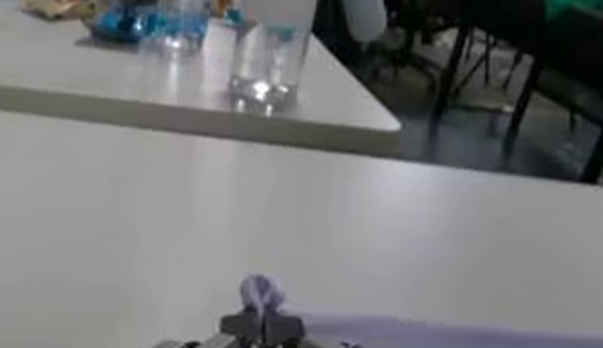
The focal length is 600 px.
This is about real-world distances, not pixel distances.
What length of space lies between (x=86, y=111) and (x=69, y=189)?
0.160 m

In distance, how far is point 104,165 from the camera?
374 millimetres

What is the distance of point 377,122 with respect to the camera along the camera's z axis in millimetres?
563

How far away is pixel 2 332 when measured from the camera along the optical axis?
230mm

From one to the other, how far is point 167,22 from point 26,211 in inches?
14.88

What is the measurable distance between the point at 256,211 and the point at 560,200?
254 mm

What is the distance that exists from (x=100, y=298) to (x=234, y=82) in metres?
0.335

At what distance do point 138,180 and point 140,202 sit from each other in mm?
26

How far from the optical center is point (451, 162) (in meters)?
2.814

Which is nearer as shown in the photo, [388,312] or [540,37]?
[388,312]

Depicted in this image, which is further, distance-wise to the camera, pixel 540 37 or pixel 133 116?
pixel 540 37

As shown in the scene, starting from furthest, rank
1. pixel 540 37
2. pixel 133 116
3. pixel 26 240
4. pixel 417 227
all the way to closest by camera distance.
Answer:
1. pixel 540 37
2. pixel 133 116
3. pixel 417 227
4. pixel 26 240

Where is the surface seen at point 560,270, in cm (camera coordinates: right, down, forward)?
(15.6, 5.9, 38.4)

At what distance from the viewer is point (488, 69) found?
169.61 inches

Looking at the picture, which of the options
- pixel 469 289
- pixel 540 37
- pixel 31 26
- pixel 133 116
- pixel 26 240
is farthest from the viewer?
pixel 540 37

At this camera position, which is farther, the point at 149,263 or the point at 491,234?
the point at 491,234

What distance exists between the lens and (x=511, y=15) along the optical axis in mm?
2667

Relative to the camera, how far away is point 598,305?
0.357 meters

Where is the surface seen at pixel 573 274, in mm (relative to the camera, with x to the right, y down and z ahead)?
(162, 61, 383)

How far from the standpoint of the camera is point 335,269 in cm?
33.0

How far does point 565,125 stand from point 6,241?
12.481 ft

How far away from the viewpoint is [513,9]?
2.653 m

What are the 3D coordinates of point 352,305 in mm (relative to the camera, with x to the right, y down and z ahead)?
(24, 65, 303)
